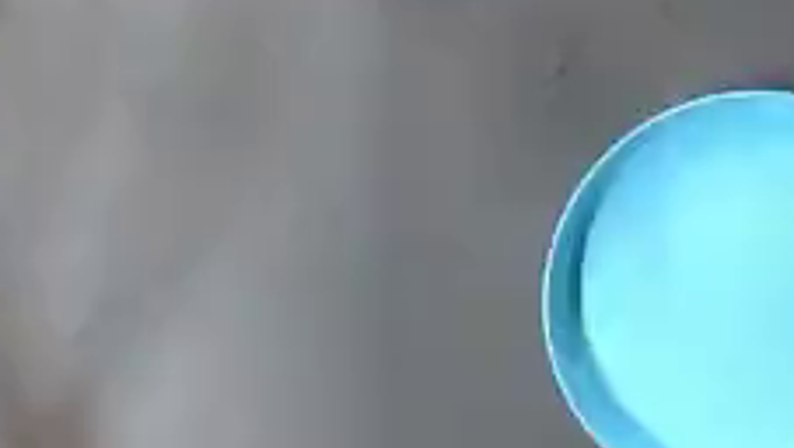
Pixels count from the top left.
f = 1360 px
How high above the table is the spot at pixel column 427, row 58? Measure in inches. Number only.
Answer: 0.0
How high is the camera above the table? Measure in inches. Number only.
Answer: 23.8
